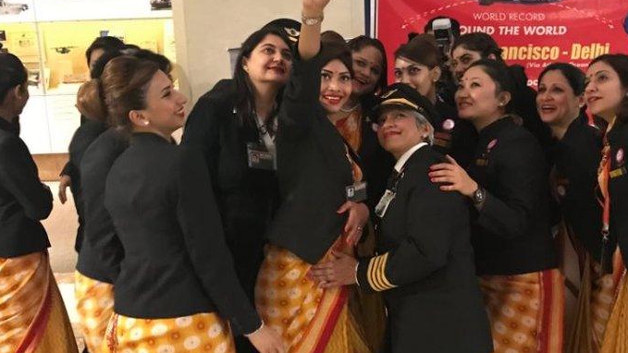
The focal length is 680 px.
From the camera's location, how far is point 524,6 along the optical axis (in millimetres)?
4305

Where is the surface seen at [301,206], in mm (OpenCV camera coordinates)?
(-38, 91, 2045)

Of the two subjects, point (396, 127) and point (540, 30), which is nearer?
point (396, 127)

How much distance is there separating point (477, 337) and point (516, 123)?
2.53 ft

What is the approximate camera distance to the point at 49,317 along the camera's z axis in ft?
8.37

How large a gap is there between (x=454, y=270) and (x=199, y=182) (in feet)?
2.66

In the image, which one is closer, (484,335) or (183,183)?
(183,183)

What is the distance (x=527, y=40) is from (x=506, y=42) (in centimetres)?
14

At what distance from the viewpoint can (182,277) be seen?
5.67 feet

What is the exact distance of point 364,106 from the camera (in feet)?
8.67

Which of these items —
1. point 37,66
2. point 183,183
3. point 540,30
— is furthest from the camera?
point 37,66

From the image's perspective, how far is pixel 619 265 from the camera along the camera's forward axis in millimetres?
2198

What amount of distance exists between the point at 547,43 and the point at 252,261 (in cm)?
293

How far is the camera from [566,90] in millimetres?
2441

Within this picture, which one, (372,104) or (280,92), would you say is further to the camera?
(372,104)

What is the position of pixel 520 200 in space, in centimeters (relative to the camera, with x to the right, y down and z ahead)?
(67, 8, 216)

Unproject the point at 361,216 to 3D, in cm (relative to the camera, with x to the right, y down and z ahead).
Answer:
(15, 13, 211)

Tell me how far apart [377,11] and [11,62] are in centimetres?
239

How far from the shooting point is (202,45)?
14.2 ft

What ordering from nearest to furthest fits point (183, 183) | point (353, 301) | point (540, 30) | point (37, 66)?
point (183, 183), point (353, 301), point (540, 30), point (37, 66)

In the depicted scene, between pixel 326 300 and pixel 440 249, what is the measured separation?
0.43 m

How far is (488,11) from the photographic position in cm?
431

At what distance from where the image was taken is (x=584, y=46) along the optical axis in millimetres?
4319
